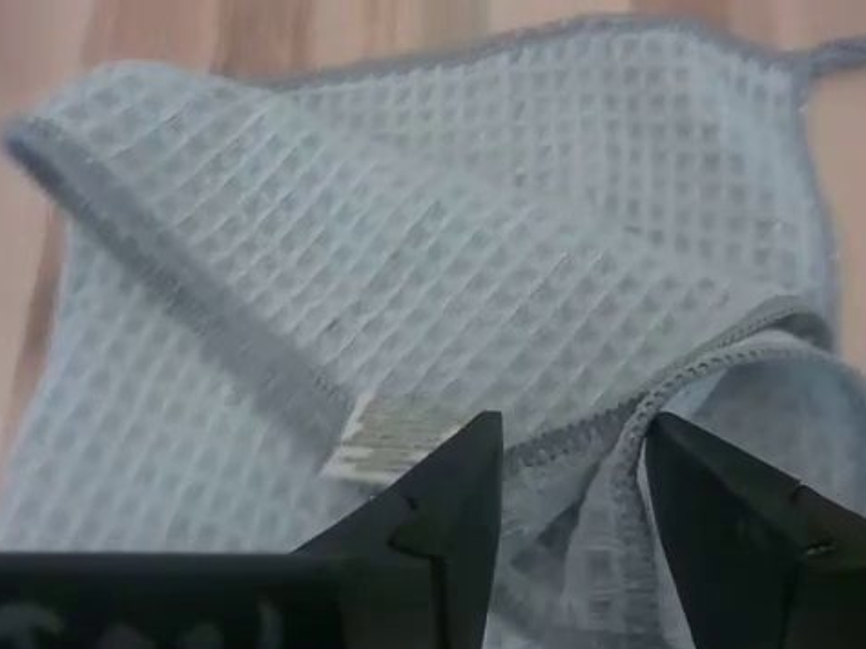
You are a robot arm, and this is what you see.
1. How far does the folded hem at x=699, y=372 sit to either side of the jaws?
right 2.9 cm
2. how far forward must the claw go to be level with the folded hem at x=699, y=372
2.1 cm
